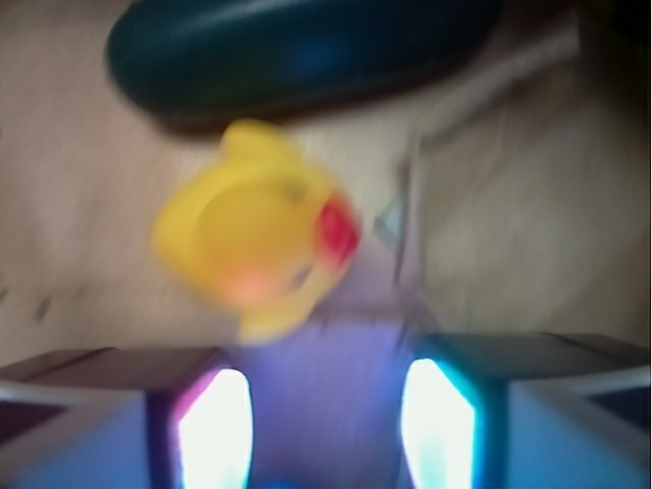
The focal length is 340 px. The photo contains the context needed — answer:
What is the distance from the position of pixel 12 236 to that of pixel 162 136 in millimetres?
45

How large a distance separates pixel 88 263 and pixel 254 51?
6.0 cm

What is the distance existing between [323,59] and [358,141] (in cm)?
1.9

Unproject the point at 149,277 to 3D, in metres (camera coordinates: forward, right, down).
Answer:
(0.076, -0.037, 0.006)

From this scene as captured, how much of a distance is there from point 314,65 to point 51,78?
2.59 inches

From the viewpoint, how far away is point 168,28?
0.061 meters

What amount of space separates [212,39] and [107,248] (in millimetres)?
51

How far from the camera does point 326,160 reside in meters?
0.076

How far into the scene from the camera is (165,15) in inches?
2.39

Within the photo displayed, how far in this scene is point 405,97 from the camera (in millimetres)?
76

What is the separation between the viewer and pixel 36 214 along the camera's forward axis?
7.6 cm

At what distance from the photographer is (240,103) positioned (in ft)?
0.233

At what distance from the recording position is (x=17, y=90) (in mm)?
76

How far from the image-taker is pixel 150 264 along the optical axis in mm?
76

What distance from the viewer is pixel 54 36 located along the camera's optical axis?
0.251ft

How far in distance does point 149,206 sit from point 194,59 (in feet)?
0.109

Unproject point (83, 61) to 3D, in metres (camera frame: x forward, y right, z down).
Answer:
(0.077, -0.055, -0.046)

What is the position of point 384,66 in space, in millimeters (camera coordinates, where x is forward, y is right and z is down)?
(69, 16, -39)
